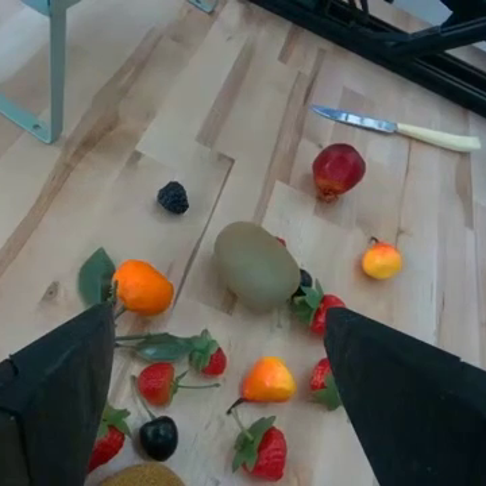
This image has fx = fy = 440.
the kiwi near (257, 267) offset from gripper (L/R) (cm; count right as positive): 4
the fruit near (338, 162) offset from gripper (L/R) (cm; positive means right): 13
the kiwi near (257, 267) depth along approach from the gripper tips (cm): 19
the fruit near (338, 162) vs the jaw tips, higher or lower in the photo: higher
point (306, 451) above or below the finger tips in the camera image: below
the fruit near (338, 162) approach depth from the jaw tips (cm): 31
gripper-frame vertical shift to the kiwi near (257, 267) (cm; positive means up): -7
